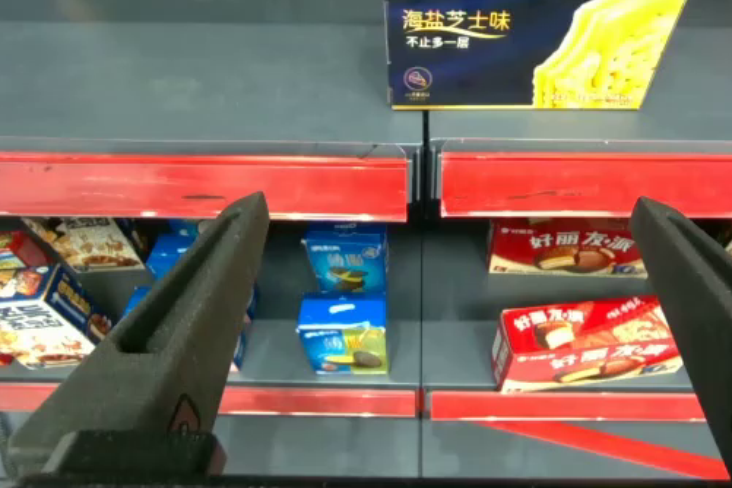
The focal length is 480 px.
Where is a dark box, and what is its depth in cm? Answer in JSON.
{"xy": [539, 35], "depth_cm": 25.0}
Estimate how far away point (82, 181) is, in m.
0.274
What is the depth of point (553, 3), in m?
0.237
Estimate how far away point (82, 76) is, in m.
0.316
